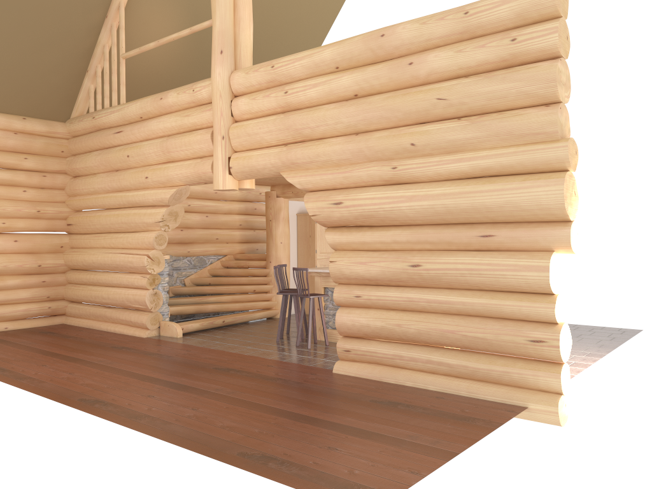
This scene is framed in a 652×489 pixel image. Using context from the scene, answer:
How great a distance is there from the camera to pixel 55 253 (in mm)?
12274

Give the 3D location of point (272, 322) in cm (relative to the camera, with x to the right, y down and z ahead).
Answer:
(-116, 169, 1220)

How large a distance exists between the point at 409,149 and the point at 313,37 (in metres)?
9.54

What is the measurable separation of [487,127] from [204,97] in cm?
511

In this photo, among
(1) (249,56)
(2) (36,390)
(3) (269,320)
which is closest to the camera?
(2) (36,390)

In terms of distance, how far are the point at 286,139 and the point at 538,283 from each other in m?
4.16

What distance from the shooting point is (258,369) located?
7.77 m

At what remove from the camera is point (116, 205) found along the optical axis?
1120 cm

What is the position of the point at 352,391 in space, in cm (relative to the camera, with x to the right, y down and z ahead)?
(31, 172, 661)

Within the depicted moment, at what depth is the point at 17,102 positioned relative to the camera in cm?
1144

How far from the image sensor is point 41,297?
11996mm

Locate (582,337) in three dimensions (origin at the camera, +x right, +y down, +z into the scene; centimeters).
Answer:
(456, 165, 1004)

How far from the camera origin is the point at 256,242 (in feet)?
47.2

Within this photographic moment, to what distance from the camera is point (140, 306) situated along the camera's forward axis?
34.7 feet

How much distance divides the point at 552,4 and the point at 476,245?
2648mm

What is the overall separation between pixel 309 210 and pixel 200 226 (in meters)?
5.78

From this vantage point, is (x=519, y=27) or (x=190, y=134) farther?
(x=190, y=134)

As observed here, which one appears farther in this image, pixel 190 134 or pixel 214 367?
pixel 190 134

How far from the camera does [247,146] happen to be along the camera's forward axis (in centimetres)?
882

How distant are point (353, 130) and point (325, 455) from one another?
14.3 ft

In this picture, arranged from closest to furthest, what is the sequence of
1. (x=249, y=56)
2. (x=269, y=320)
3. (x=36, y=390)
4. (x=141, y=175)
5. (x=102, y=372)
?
(x=36, y=390) → (x=102, y=372) → (x=249, y=56) → (x=141, y=175) → (x=269, y=320)

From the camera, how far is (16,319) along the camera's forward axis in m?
11.7

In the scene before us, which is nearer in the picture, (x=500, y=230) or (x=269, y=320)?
(x=500, y=230)
